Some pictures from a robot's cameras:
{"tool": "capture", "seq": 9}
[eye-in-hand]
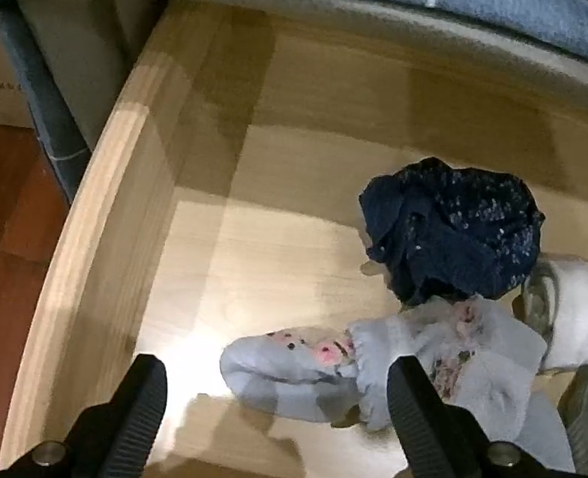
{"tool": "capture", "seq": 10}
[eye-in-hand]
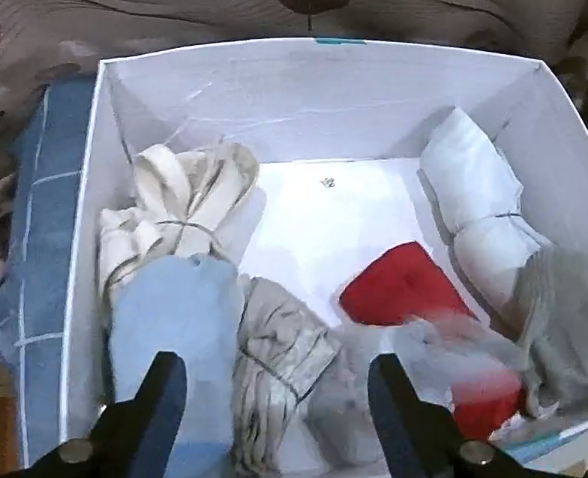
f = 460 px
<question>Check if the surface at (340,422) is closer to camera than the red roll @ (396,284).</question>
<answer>yes</answer>
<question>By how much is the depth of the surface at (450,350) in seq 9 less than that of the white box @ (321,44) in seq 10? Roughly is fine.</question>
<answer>3 inches</answer>
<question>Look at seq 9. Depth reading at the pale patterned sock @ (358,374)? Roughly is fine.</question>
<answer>7 inches</answer>
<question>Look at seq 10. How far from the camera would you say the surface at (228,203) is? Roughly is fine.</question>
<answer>10 inches</answer>
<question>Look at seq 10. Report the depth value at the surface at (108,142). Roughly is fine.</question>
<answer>9 inches</answer>
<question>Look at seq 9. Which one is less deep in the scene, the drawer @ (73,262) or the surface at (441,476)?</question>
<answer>the surface at (441,476)</answer>
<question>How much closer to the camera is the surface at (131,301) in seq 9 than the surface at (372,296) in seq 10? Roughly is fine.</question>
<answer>3 inches</answer>
